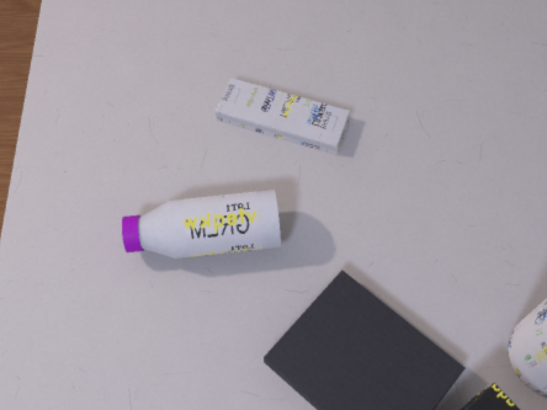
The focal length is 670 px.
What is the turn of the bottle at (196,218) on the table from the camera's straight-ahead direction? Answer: 84 degrees
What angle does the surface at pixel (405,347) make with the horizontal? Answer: 0 degrees
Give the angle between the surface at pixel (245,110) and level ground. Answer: 0 degrees
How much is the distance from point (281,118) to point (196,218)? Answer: 13.7 centimeters
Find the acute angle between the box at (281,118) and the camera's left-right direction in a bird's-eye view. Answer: 19 degrees
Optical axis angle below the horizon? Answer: 63 degrees
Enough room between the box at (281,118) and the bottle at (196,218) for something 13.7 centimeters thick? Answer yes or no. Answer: no
